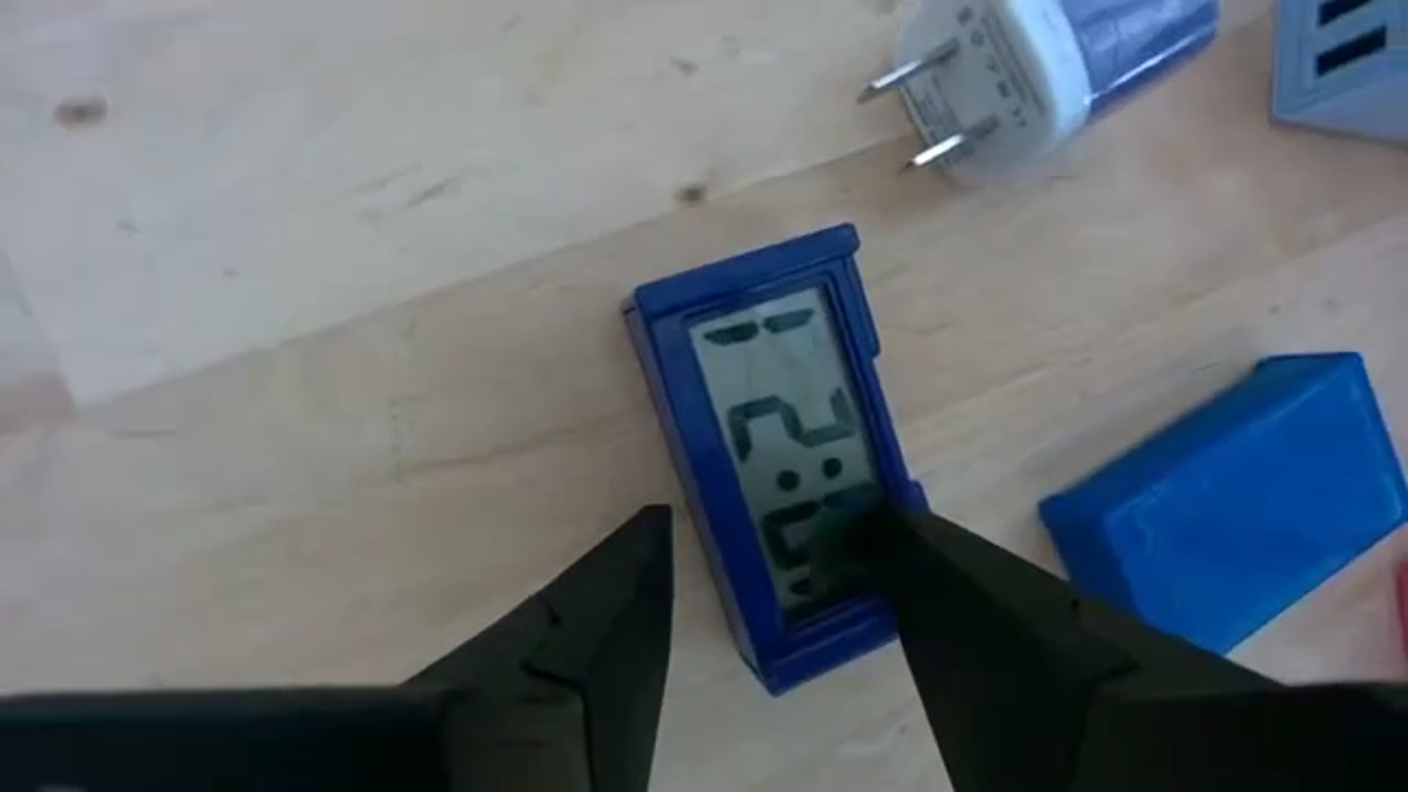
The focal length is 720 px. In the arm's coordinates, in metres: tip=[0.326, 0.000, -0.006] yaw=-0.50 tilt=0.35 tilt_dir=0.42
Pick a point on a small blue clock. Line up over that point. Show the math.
Small blue clock: pixel (779, 476)
Where the gripper would land: (775, 527)
Error right in the picture ≈ -0.003 m
Error up in the picture ≈ 0.010 m
Picture right, in the arm's axes = (cos(yaw), sin(yaw)) = (cos(-0.50), sin(-0.50)) = (0.878, -0.479)
Picture up, in the arm's axes = (-sin(yaw), cos(yaw)) = (0.479, 0.878)
Move = error right · picture right + error up · picture up = -0.003 · (0.878, -0.479) + 0.010 · (0.479, 0.878) = (0.002, 0.010) m
Goal = tip + move = (0.326, 0.000) + (0.002, 0.010) = (0.328, 0.010) m
Length of the move = √(0.002² + 0.010²) = 0.010 m
Lined up already (within 0.02 m)? 0.010 < 0.02, so yes
